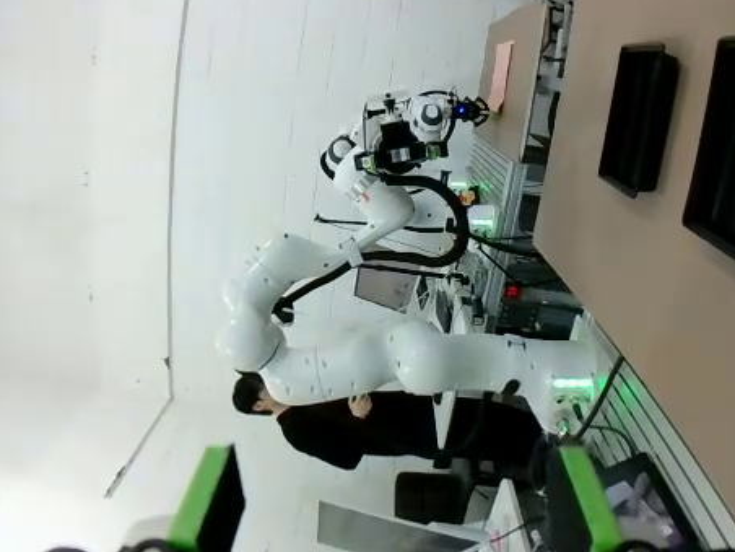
The depth of point (111, 158) is 3.49 m.
The distance from the camera to point (426, 298) comes out to 3.21 m.
Of the two, point (615, 331) and point (674, 406), the farther is point (615, 331).
